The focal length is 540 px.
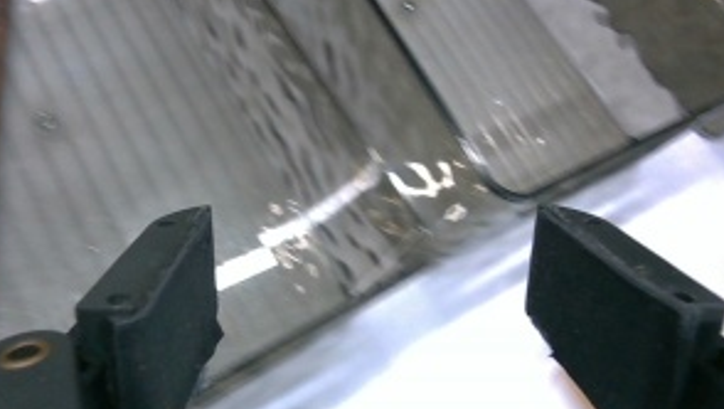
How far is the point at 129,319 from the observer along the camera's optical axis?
0.210ft

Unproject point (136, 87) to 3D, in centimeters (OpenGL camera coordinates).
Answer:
(-9.8, 5.1, -22.6)

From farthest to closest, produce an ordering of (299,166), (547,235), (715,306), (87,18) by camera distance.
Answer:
1. (87,18)
2. (299,166)
3. (547,235)
4. (715,306)

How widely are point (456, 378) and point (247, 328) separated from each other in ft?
0.278

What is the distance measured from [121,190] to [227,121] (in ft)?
0.175

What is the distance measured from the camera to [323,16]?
21.0 centimetres

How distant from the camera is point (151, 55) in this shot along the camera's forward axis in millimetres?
234

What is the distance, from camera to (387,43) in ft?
0.587

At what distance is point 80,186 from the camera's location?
20.2 centimetres

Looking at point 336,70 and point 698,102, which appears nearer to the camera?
point 336,70

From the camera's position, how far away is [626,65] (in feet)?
0.897

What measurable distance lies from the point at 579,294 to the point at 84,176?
7.37 inches

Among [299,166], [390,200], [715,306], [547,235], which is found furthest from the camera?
[299,166]

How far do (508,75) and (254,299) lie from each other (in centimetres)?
17.8

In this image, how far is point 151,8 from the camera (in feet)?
0.802

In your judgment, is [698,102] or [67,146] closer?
[67,146]

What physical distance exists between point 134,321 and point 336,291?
0.494ft

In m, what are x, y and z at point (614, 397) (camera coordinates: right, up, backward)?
(0.038, -0.029, -0.082)

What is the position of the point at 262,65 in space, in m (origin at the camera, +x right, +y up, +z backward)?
(-0.036, 0.050, -0.191)

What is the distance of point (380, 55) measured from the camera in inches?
7.32

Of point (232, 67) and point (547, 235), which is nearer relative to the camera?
point (547, 235)

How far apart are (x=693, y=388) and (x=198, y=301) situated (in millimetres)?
73

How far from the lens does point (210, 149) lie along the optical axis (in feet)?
0.732
